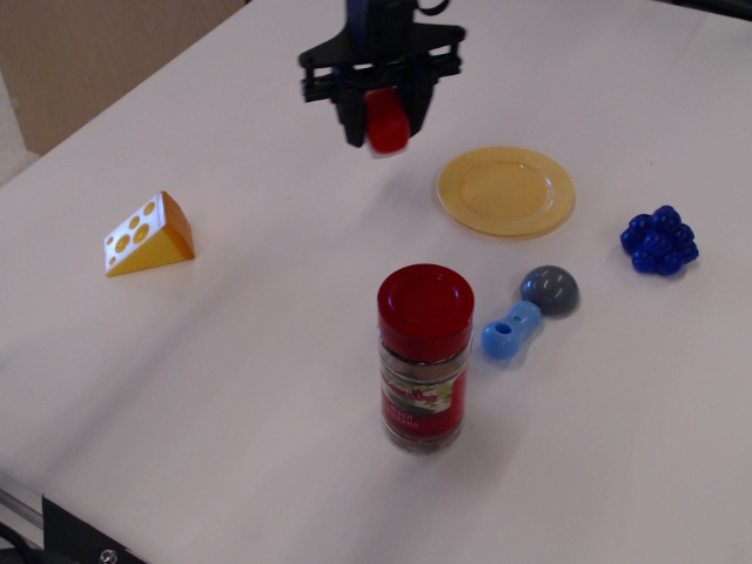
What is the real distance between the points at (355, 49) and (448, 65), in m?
0.062
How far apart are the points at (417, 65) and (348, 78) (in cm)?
4.6
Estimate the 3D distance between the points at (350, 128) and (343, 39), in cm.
5.5
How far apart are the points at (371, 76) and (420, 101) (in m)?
0.036
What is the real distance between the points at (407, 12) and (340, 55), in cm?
4.9
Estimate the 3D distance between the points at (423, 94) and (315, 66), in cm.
7.4
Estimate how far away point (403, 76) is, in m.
0.446
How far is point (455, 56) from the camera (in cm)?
44.8
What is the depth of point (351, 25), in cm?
43.4
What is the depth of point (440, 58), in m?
0.451
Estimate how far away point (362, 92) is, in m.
0.433
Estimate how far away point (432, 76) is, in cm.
44.0
